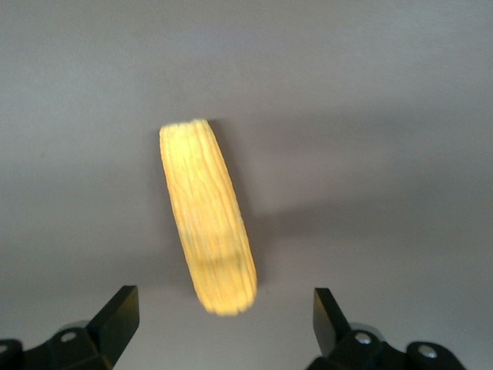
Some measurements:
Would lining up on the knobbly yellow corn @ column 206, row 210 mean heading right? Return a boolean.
false
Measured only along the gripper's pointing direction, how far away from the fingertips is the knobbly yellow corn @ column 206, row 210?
The approach-axis offset between the TCP and the knobbly yellow corn @ column 206, row 210 is 0.053 m.
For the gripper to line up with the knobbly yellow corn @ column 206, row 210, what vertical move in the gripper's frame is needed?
On the wrist cam picture, the knobbly yellow corn @ column 206, row 210 is away from where the fingers aim, vertically, by 0.037 m up.
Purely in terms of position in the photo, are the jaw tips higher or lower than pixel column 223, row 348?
The jaw tips are higher in the photo.
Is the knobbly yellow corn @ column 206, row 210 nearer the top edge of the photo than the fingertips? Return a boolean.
True.
